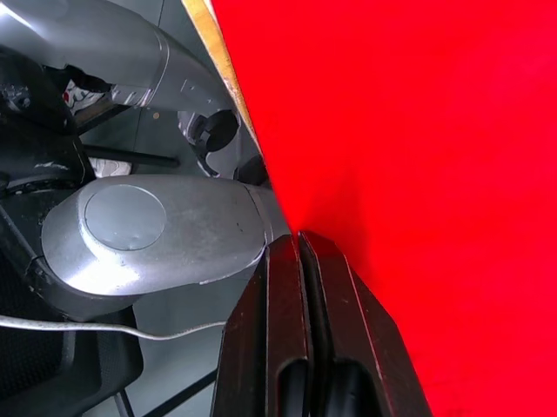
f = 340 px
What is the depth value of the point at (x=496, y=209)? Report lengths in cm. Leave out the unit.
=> 9.9
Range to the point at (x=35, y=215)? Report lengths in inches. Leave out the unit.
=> 9.4
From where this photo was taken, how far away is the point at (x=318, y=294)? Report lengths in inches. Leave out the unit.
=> 2.7
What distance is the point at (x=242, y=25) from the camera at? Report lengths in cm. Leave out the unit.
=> 10.6
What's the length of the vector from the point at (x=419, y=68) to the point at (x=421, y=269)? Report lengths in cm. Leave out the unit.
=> 6.1
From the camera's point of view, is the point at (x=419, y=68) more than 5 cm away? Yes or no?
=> yes
